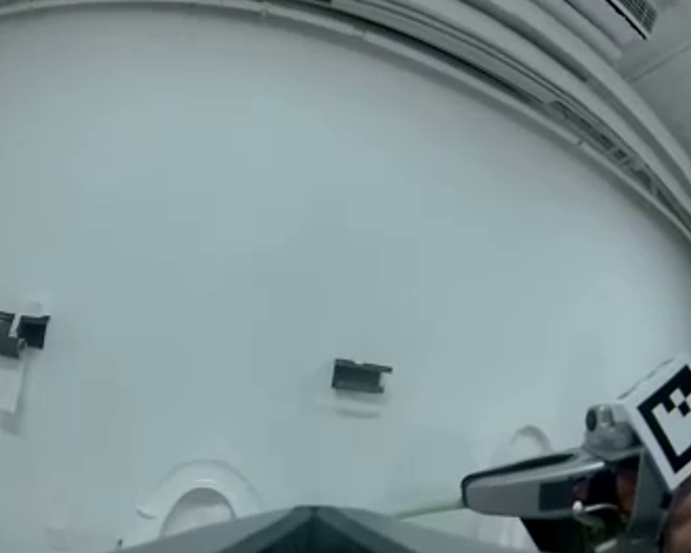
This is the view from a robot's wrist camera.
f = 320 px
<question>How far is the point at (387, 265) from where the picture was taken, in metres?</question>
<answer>1.186</answer>
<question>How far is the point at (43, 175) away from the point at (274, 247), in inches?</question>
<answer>35.6</answer>
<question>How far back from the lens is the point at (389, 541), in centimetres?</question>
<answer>6.2</answer>
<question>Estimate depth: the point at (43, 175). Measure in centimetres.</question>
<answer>87.6</answer>
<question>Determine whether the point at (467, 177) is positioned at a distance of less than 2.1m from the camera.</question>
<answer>Yes</answer>
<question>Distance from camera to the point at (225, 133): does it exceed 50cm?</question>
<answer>Yes</answer>
